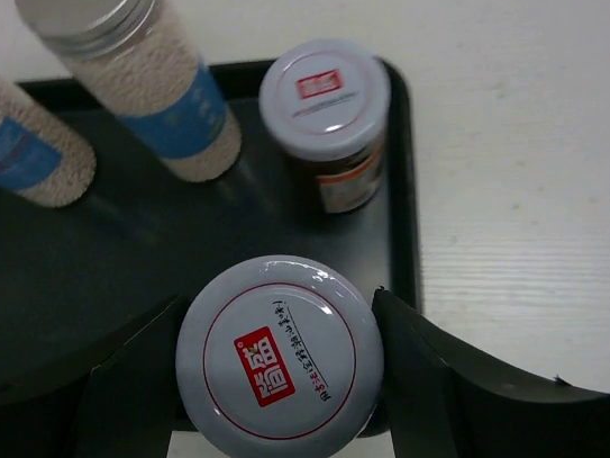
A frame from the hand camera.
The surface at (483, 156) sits twelve inches from the camera.
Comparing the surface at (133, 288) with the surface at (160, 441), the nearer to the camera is the surface at (160, 441).
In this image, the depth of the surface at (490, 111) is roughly twelve inches.
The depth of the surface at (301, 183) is ten inches.
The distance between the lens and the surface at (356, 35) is thirteen inches.
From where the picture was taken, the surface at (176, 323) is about five inches away.
